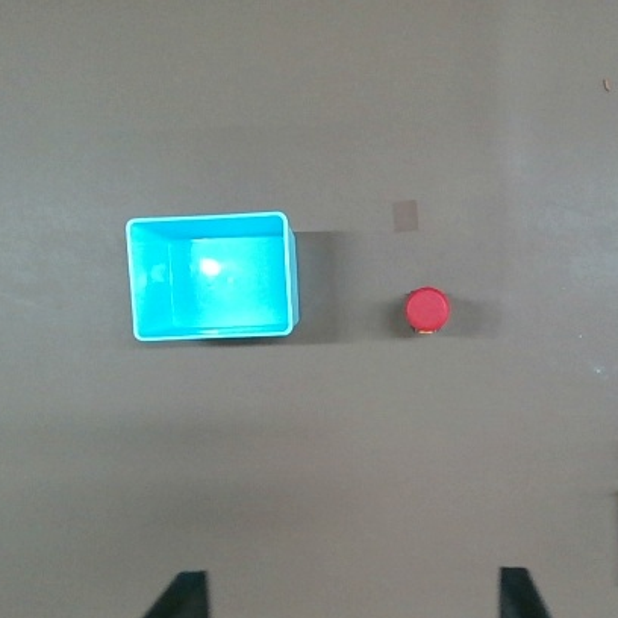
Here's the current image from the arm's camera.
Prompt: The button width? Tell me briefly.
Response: About 4.1 cm, judging by the image.

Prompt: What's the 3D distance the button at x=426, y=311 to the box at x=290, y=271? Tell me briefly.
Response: ~12.5 cm

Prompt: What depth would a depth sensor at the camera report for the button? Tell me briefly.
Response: Somewhere near 51.7 cm.

